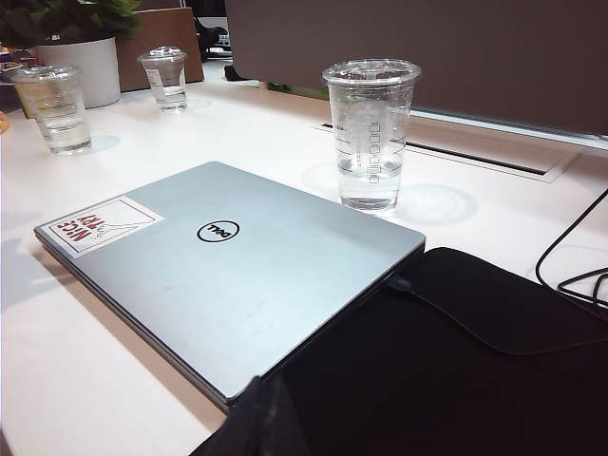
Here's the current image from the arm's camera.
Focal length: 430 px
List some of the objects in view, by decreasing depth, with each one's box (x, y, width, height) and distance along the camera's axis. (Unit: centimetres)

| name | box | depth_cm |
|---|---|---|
| brown cardboard box | [117, 8, 86, 83] | 103.6 |
| green potted plant | [0, 0, 141, 107] | 93.1 |
| white plant pot | [37, 37, 83, 71] | 91.6 |
| clear plastic cup | [138, 47, 49, 64] | 83.9 |
| clear plastic cup | [12, 66, 79, 89] | 63.9 |
| clear plastic cup | [322, 59, 99, 152] | 39.2 |
| silver laptop | [34, 162, 391, 248] | 35.4 |
| black cable | [385, 275, 223, 81] | 34.1 |
| black desk mat | [193, 249, 415, 207] | 27.4 |

